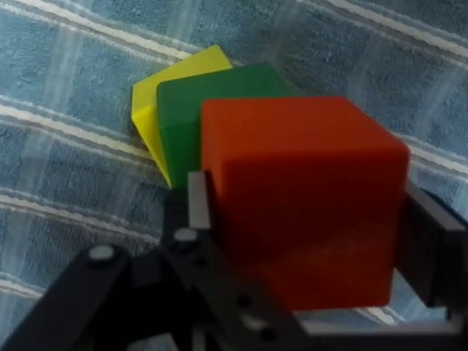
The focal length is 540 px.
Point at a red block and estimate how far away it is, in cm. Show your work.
Position in the image: (307, 163)
Endpoints: (215, 203), (402, 203)
Size in the image = 402 - 215 = 187 px
Actual size ~ 5.0 cm
Depth = focal length * actual size / size in the image = 540 * 5.0 / 187 = 14.4 cm
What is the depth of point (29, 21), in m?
0.262
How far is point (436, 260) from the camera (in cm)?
12.8
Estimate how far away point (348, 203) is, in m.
0.141
